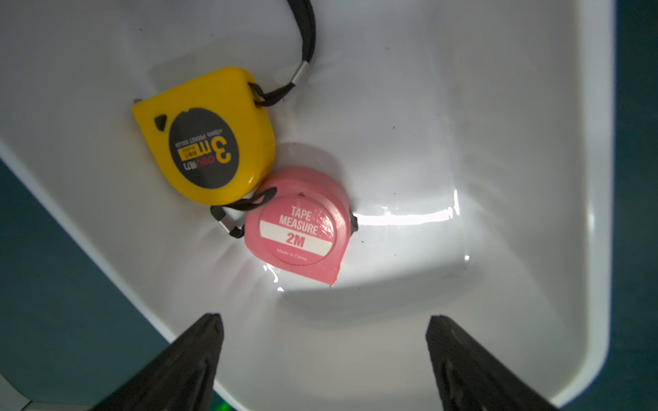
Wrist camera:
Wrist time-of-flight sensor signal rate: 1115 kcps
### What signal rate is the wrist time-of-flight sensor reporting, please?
1115 kcps

### How far are you from the small yellow tape measure at (206, 142)? Measure from the fingertips. (Unit: centimetres) Round it.
9

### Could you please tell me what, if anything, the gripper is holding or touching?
Nothing at all.

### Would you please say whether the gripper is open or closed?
The gripper is open.

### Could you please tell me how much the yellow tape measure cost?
Sorry, the photo can't show that.

